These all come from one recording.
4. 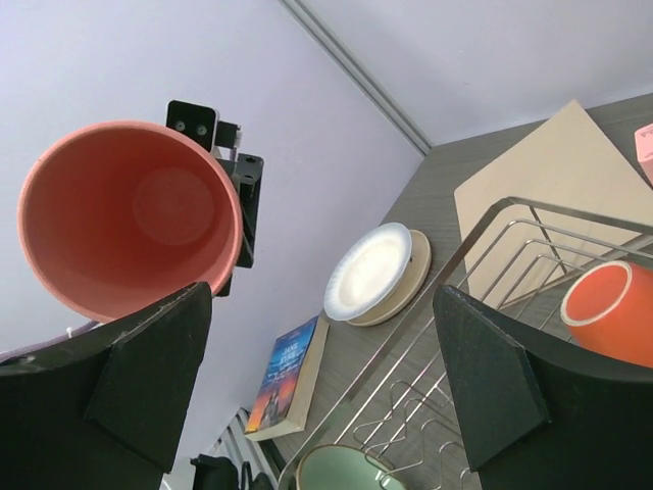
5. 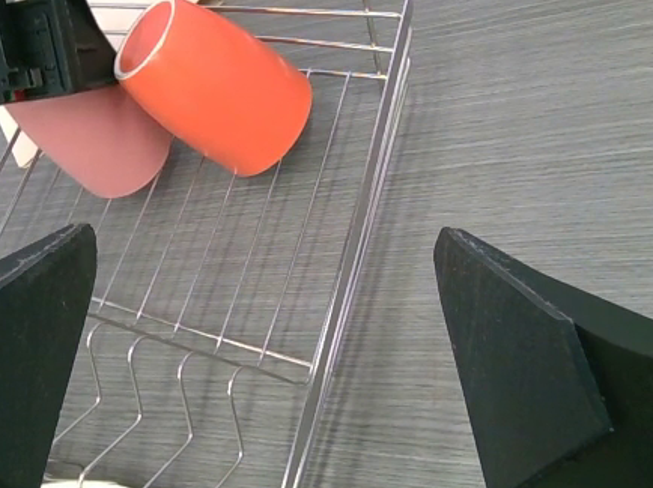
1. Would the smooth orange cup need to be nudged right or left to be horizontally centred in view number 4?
left
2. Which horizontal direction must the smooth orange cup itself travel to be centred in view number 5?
right
